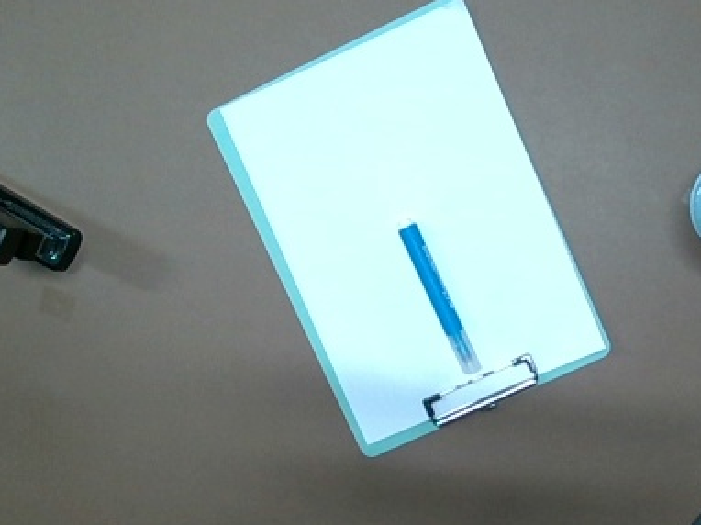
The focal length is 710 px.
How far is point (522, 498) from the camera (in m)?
0.592
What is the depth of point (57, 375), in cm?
60.2
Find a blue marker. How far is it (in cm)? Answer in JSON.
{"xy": [411, 235], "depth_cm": 56.1}
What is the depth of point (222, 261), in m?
0.583
